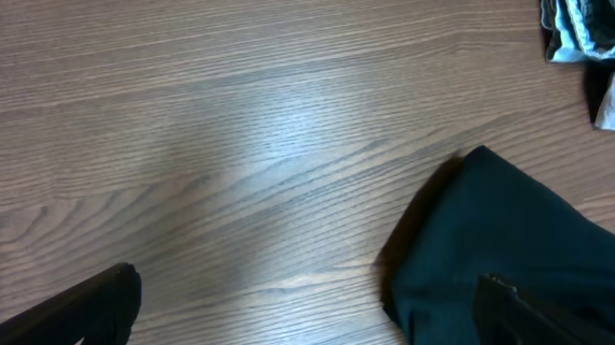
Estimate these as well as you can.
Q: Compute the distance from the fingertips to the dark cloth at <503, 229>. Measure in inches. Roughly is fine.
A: 12
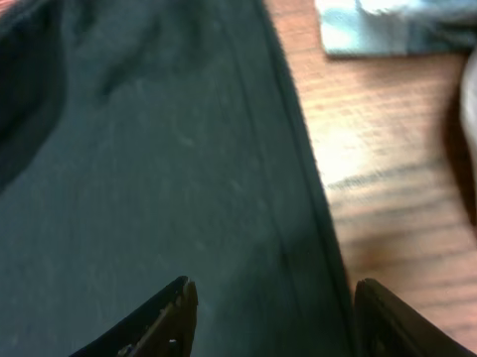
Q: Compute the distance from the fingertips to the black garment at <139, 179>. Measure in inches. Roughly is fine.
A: 4
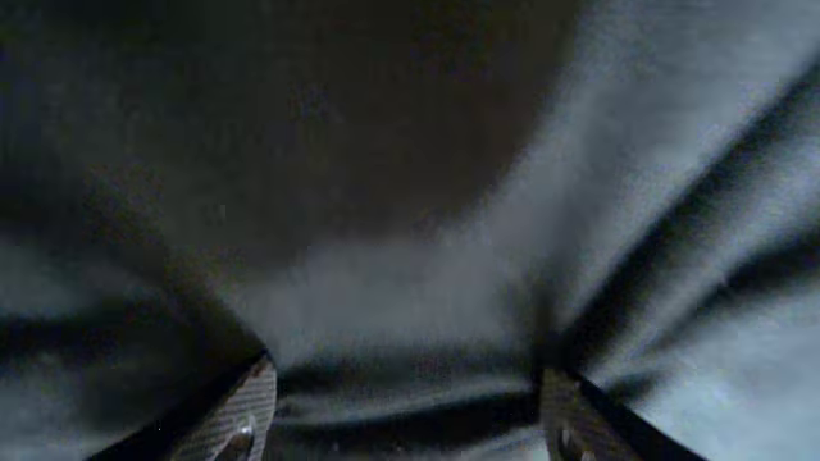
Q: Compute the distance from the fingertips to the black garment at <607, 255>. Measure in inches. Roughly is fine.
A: 2
